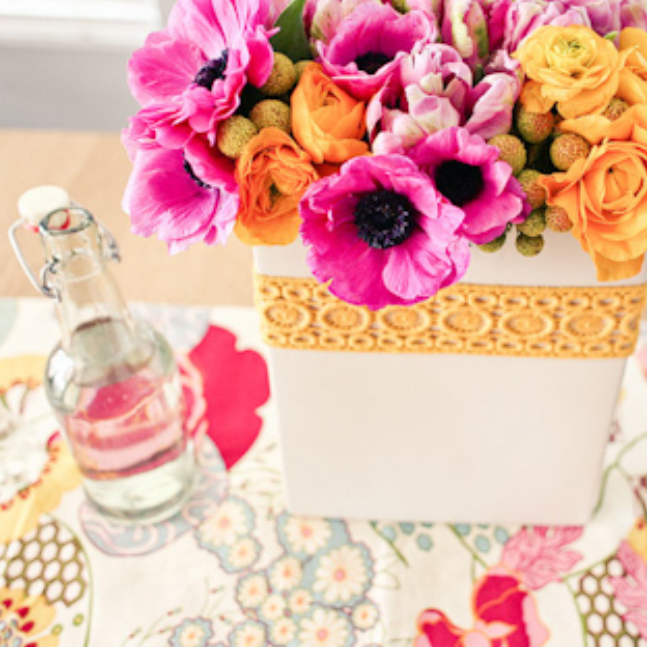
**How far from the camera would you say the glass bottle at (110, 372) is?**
Depth: 510 millimetres.

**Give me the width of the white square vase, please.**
About 163 millimetres.

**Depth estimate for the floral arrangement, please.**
385 millimetres from the camera.

